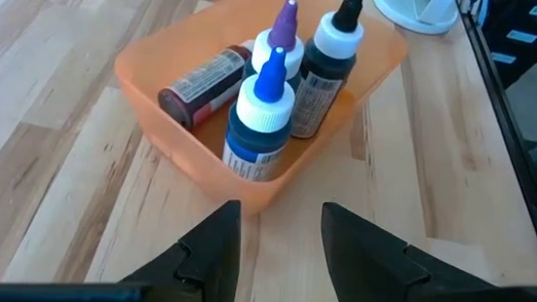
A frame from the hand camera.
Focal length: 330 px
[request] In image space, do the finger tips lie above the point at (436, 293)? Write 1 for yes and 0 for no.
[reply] 1
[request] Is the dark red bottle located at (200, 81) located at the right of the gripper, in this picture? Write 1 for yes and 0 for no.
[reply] 0
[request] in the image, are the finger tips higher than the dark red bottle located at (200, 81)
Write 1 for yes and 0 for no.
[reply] 0
